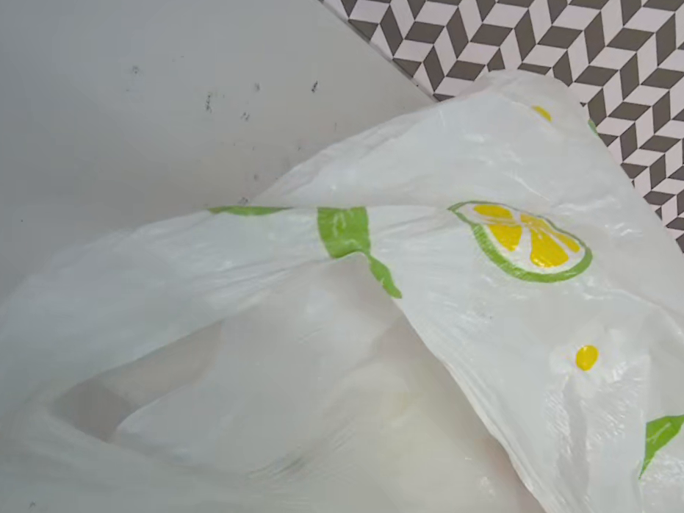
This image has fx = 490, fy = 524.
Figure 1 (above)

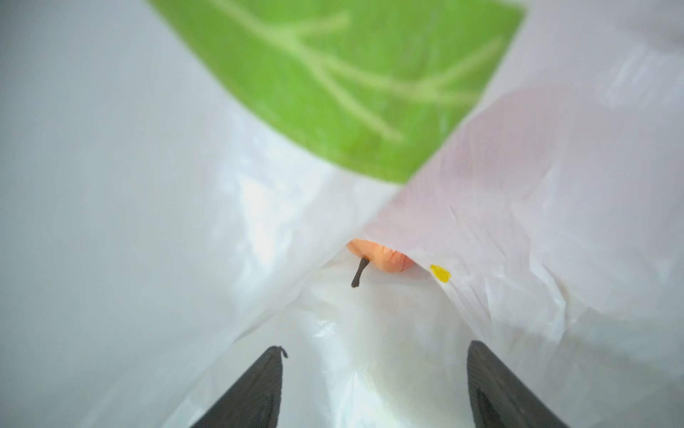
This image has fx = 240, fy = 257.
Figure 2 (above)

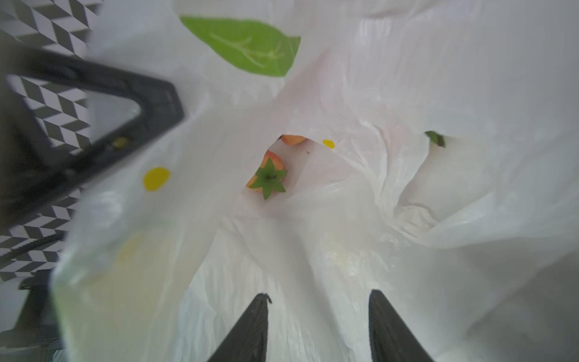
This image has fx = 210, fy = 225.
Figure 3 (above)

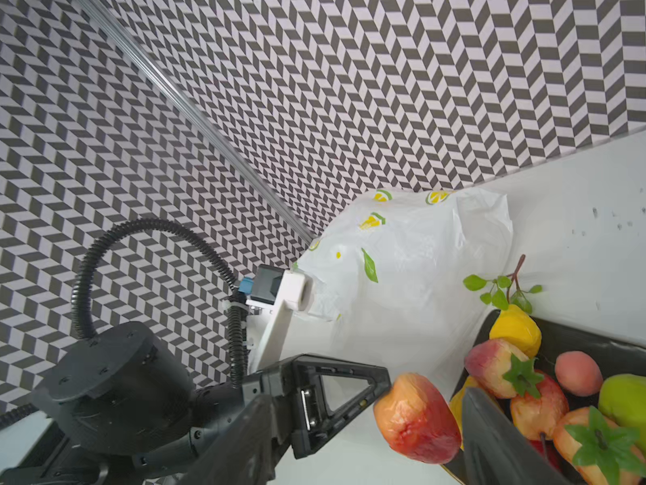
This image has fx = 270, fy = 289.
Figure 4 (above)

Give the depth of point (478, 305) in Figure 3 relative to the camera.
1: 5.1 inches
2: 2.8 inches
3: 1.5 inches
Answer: 1: 5.1 inches
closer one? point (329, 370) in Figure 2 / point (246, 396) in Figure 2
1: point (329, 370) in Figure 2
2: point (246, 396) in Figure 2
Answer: 2: point (246, 396) in Figure 2
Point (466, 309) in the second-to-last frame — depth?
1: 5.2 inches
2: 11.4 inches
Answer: 1: 5.2 inches
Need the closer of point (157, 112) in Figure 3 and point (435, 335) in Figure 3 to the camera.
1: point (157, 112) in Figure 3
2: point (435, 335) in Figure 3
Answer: 1: point (157, 112) in Figure 3
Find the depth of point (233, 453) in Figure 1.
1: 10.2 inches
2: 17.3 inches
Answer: 1: 10.2 inches
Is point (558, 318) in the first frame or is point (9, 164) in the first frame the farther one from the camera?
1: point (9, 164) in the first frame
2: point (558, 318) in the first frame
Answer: 1: point (9, 164) in the first frame
